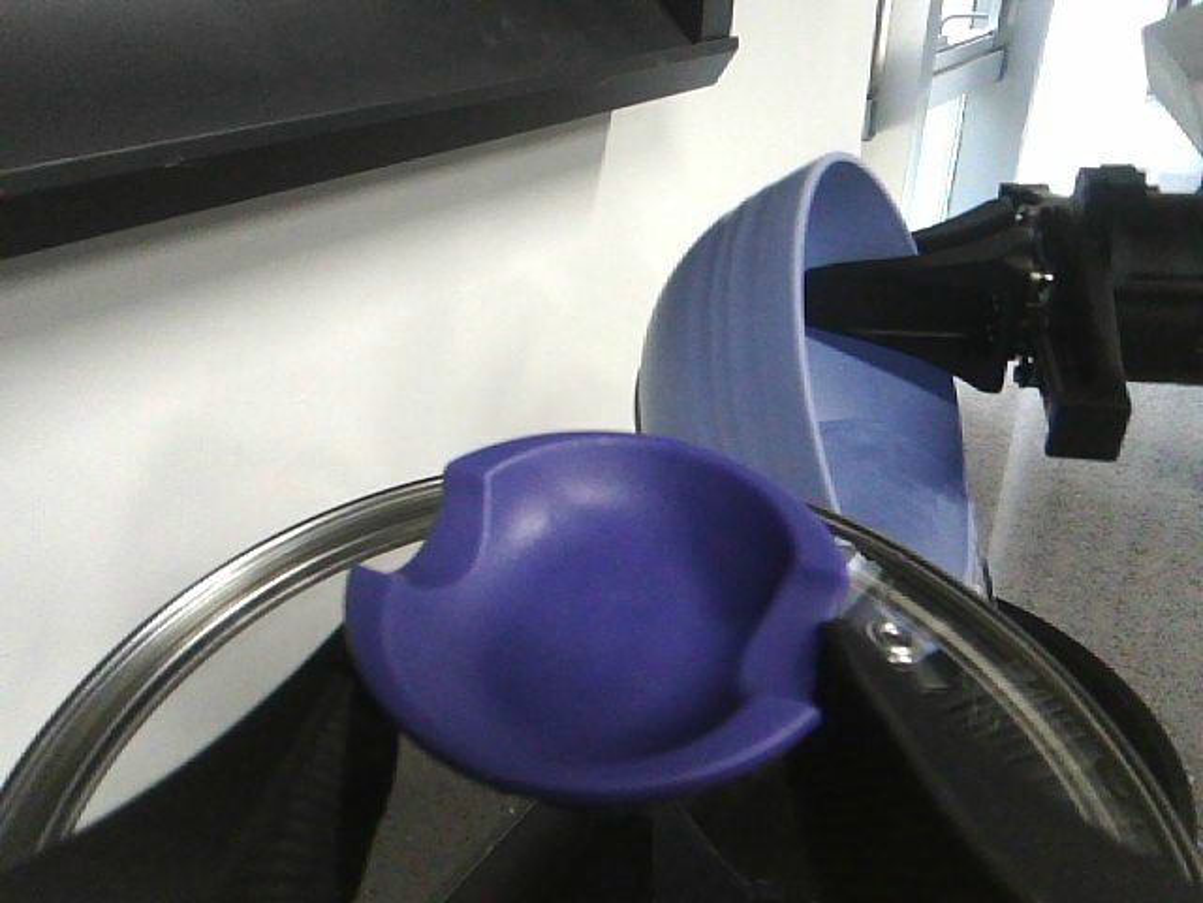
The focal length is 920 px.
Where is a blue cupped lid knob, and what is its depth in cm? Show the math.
Position in the image: (594, 634)
Opposite edges: (393, 572), (814, 661)
Span in the image = sqrt((814 - 393)**2 + (661 - 572)**2) = 430 px
True span ~ 5.2 cm
Distance = focal length * true span / span in the image = 920 * 5.2 / 430 = 11.1 cm
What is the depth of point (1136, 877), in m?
0.066
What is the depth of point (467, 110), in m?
0.343
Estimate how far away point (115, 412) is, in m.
0.332
